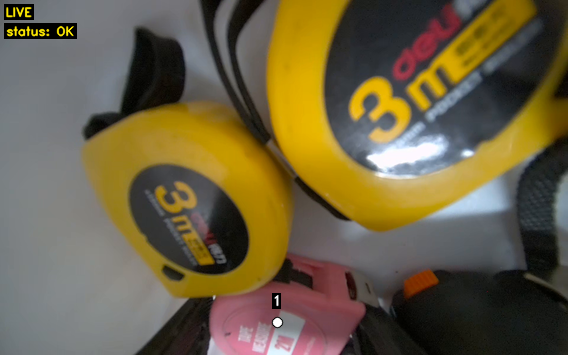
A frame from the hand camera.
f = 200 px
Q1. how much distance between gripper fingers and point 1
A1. about 1.0 inches

